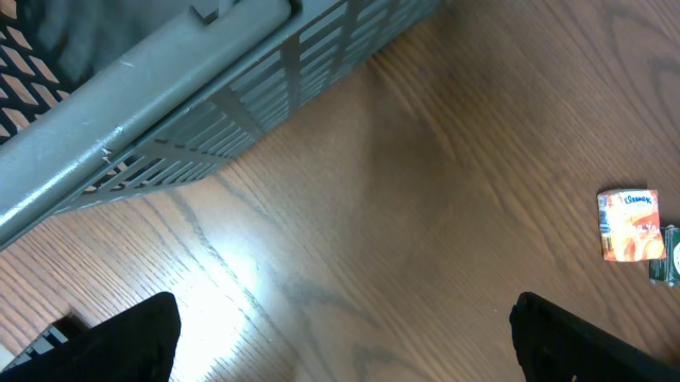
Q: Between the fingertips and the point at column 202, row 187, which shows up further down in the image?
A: In the image, the fingertips appear further down.
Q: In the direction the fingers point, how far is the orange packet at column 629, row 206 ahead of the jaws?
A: Still 242 mm.
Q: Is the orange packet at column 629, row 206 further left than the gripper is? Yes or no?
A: No
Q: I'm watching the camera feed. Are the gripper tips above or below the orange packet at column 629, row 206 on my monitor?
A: The gripper tips appear below the orange packet at column 629, row 206 in the photo.
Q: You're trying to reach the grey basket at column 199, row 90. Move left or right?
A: left
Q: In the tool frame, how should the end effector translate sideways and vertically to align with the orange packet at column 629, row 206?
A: You'd move 298 mm right and 97 mm down.
